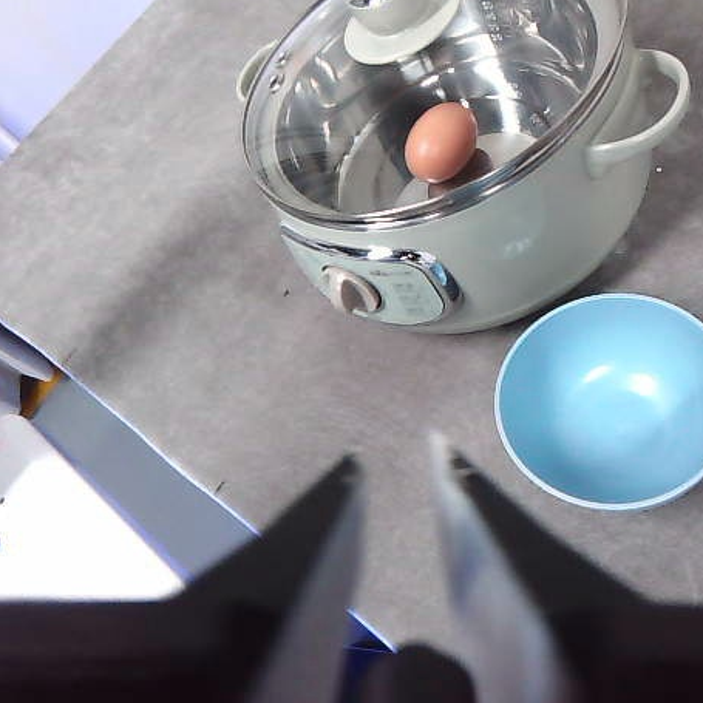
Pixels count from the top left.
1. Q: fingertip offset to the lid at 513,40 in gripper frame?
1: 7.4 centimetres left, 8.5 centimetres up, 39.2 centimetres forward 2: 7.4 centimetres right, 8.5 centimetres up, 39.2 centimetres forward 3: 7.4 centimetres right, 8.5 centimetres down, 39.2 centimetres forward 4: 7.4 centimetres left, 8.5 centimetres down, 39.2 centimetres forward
2
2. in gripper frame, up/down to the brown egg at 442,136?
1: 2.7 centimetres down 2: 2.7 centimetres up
2
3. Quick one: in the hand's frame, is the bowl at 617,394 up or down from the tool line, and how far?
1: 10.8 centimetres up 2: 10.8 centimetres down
2
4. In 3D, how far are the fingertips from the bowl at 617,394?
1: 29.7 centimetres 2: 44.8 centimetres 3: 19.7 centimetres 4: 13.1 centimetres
1
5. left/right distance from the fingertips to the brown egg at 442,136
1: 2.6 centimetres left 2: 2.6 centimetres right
2
